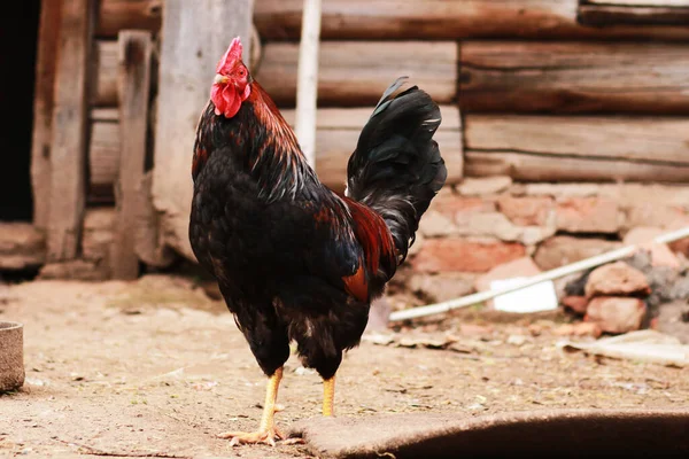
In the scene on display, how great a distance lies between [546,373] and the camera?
18.4 ft

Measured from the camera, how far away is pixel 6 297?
7.18 m

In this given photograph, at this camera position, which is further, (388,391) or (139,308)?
(139,308)

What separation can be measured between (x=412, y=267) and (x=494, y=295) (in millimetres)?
921

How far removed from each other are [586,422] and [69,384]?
2714 mm

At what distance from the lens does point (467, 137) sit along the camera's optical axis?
7.74 metres

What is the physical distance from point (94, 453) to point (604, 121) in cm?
588

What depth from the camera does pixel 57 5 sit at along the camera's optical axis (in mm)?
7941

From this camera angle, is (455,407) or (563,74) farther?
(563,74)

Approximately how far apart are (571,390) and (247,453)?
2.38 meters

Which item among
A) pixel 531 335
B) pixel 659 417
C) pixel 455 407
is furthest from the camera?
pixel 531 335

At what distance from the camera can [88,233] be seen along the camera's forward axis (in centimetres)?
791

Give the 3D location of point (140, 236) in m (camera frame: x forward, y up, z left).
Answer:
(7.57, -0.06, 1.71)

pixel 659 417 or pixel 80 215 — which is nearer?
pixel 659 417

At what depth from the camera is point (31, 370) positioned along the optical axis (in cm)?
488

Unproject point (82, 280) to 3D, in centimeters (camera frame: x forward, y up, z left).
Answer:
(784, -44, 228)

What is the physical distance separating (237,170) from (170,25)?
12.8 ft

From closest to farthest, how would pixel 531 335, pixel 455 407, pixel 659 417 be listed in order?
pixel 659 417 < pixel 455 407 < pixel 531 335

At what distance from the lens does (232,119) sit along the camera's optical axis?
357 cm

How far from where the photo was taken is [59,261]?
793 cm

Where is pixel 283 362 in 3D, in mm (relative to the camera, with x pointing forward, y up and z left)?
(3855, -567, 263)

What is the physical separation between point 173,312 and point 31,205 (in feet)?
18.5

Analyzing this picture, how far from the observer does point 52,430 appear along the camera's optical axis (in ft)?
10.9
